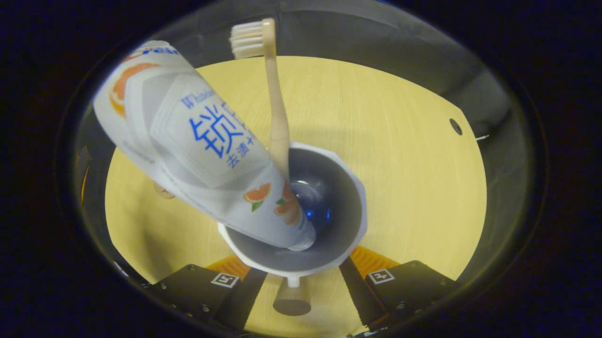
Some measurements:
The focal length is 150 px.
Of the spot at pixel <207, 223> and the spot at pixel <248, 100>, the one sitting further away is the spot at pixel <248, 100>.
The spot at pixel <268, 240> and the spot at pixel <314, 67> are 35.6 centimetres apart.
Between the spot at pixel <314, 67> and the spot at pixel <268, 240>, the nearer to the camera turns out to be the spot at pixel <268, 240>.
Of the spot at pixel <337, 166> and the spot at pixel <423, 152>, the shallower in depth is the spot at pixel <337, 166>.
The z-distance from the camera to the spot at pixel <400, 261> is 14.0 centimetres.
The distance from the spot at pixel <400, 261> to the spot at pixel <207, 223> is 26.8 centimetres.
